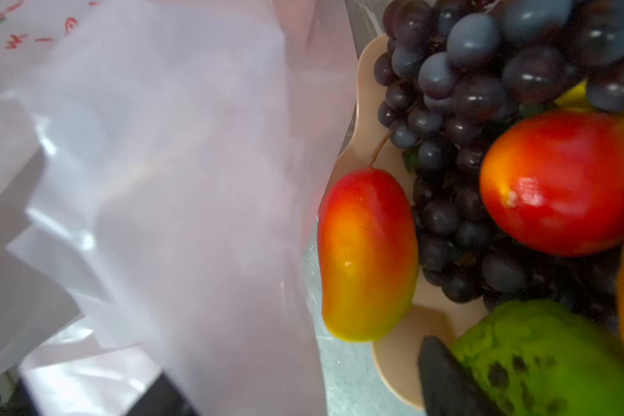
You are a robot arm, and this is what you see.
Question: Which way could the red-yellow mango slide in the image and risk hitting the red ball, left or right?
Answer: right

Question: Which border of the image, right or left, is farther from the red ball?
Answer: left

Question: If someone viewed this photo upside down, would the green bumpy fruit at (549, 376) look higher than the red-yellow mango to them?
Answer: yes

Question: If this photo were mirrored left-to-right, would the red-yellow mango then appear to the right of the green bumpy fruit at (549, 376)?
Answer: yes

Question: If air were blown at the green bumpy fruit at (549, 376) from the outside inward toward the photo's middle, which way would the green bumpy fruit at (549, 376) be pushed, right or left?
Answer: left

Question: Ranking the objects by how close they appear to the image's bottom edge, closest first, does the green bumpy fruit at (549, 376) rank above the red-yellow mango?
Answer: yes

